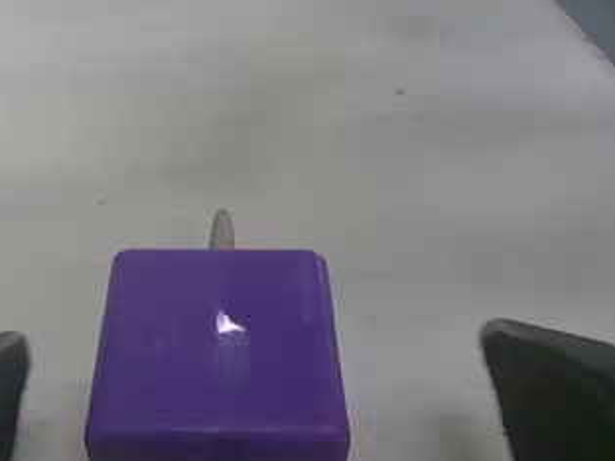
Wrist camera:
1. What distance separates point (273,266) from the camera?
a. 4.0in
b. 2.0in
a
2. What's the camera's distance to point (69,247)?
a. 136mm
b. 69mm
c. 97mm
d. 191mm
a
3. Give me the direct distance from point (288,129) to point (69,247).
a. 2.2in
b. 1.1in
a
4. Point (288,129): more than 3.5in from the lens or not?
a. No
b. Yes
b
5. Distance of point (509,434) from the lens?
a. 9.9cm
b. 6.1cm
a
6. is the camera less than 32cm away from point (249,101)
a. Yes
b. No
a
